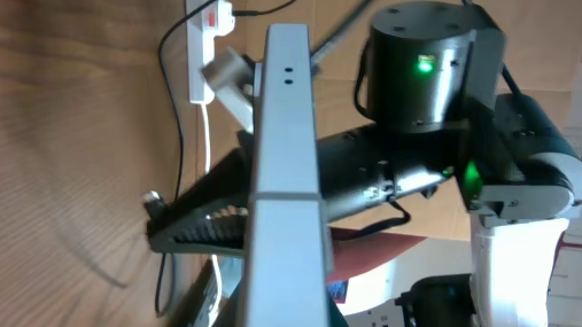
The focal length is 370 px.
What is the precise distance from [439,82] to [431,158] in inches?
2.19

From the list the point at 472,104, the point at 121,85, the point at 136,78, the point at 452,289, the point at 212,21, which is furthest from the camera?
the point at 212,21

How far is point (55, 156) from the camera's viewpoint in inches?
10.66

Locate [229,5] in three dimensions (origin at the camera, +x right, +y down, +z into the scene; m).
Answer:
(-0.087, -0.222, 0.515)

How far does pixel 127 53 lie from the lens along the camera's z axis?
36.4cm

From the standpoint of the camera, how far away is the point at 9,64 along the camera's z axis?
222 millimetres

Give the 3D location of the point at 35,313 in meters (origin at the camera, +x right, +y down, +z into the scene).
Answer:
(-0.184, 0.108, 0.260)

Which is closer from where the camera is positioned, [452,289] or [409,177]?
[409,177]

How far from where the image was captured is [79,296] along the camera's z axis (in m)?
0.31

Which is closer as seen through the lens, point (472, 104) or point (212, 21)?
point (472, 104)

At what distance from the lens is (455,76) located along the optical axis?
196mm

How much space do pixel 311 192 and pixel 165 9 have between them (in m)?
0.44

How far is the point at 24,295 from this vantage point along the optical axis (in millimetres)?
249

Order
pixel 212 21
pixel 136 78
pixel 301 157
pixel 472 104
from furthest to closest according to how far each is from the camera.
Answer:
1. pixel 212 21
2. pixel 136 78
3. pixel 472 104
4. pixel 301 157

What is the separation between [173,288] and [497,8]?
0.88 meters

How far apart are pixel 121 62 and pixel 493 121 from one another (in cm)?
31.8

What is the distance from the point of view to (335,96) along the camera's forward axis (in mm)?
934

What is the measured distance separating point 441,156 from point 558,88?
84.7 cm

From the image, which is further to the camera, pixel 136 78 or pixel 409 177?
pixel 136 78

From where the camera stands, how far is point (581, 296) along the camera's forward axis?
122.19 inches

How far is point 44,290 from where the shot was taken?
26.8 cm

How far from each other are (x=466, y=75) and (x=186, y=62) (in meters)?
0.42

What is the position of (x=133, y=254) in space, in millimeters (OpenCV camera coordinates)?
(-175, 101, 409)
